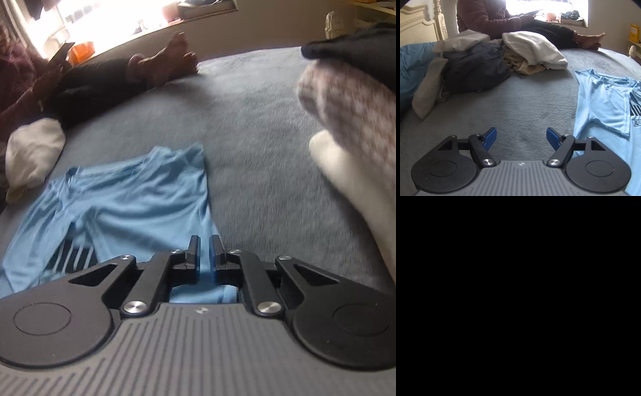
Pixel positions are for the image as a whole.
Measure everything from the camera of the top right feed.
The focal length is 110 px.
Could you figure out which of the bed at pixel column 520, row 98 and the spot at pixel column 577, row 147 is farther away? Answer in a sentence.
Answer:
Seen from the camera, of the bed at pixel column 520, row 98 and the spot at pixel column 577, row 147 the further one is the bed at pixel column 520, row 98.
Need depth of the spot at pixel column 535, row 75 from the camera. Report lengths in inches. Answer in a sentence.
Answer:
The distance between the lens and the spot at pixel column 535, row 75 is 14.1 inches.
Please identify which of the spot at pixel column 458, row 136 and the spot at pixel column 519, row 26 is nearest the camera. Answer in a sentence.
Answer:
Between the spot at pixel column 458, row 136 and the spot at pixel column 519, row 26, the one closer to the camera is the spot at pixel column 458, row 136.
